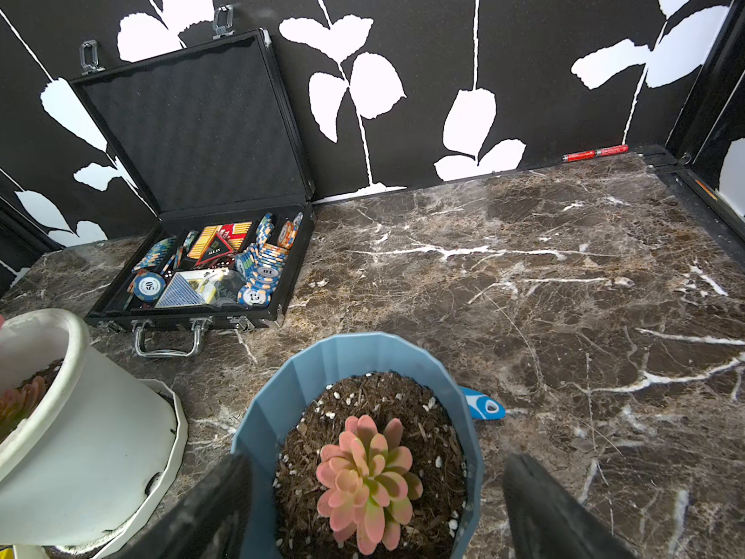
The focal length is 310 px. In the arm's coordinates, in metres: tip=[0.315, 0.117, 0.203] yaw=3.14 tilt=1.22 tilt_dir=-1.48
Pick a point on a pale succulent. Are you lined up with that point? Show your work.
Pale succulent: pixel (363, 472)
Spot straight below the gripper: (421, 523)
Offset right in the image ≈ -0.028 m
Offset up in the image ≈ 0.021 m
Image right, in the arm's axes = (cos(yaw), sin(yaw)) = (cos(3.14), sin(3.14)) = (-1.000, 0.002)
Image up, in the arm's axes = (-sin(yaw), cos(yaw)) = (-0.002, -1.000)
Move = offset right × image right + offset up × image up = -0.028 × (-1.000, 0.002) + 0.021 × (-0.002, -1.000) = (0.028, -0.021) m
Goal = tip + move = (0.315, 0.117) + (0.028, -0.021) = (0.343, 0.096) m
Length of the move = √(0.028² + (-0.021)²) = 0.035 m
Lined up (within 0.02 m)? 0.035 ≥ 0.02, so no
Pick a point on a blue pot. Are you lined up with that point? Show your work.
Blue pot: pixel (345, 356)
Spot straight below the gripper: (421, 523)
Offset right in the image ≈ -0.041 m
Offset up in the image ≈ 0.089 m
Image right, in the arm's axes = (cos(yaw), sin(yaw)) = (cos(3.14), sin(3.14)) = (-1.000, 0.002)
Image up, in the arm's axes = (-sin(yaw), cos(yaw)) = (-0.002, -1.000)
Move = offset right × image right + offset up × image up = -0.041 × (-1.000, 0.002) + 0.089 × (-0.002, -1.000) = (0.041, -0.089) m
Goal = tip + move = (0.315, 0.117) + (0.041, -0.089) = (0.356, 0.028) m
Length of the move = √(0.041² + (-0.089)²) = 0.098 m
Lined up (within 0.02 m)? 0.098 ≥ 0.02, so no
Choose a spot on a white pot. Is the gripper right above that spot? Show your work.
White pot: pixel (62, 482)
Spot straight below the gripper: (421, 523)
Offset right in the image ≈ -0.256 m
Offset up in the image ≈ 0.029 m
Image right, in the arm's axes = (cos(yaw), sin(yaw)) = (cos(3.14), sin(3.14)) = (-1.000, 0.002)
Image up, in the arm's axes = (-sin(yaw), cos(yaw)) = (-0.002, -1.000)
Move = offset right × image right + offset up × image up = -0.256 × (-1.000, 0.002) + 0.029 × (-0.002, -1.000) = (0.256, -0.030) m
Goal = tip + move = (0.315, 0.117) + (0.256, -0.030) = (0.571, 0.087) m
Length of the move = √(0.256² + (-0.030)²) = 0.258 m
Lined up (within 0.02 m)? 0.258 ≥ 0.02, so no
